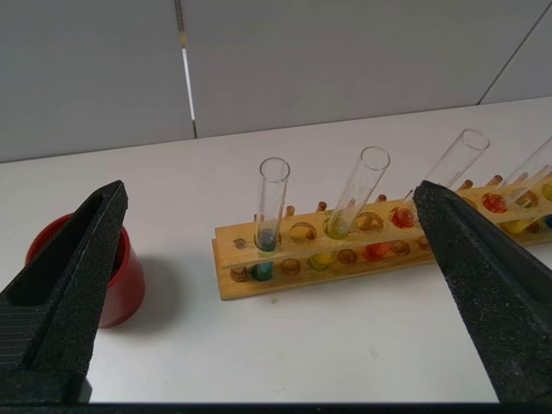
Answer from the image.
### The point at (129, 226) to the yellow tube located at (336, 226), how far in centimeters?
approx. 23.4 cm

### Could you estimate how far the yellow tube located at (336, 226) is from the camera in centimeters?
approx. 29.8 cm

### If you measured from the camera, how much farther would the point at (111, 110) be than the point at (502, 210) in centimeters?
approx. 5.8 cm

### How far away from the viewer does the point at (369, 377) sit in centimeters?
approx. 34.1 cm

### Give the depth of the point at (424, 290) relative to the camera. [centimeters]
approx. 39.5 cm

### Do you think the point at (274, 319) or the point at (477, 89) is closer to the camera?
the point at (274, 319)

### Give me the range from the camera to the point at (129, 226). [centimeters]
approx. 40.0 cm

### dist the point at (111, 110) to the point at (424, 290) in centimeters?
approx. 39.0 cm

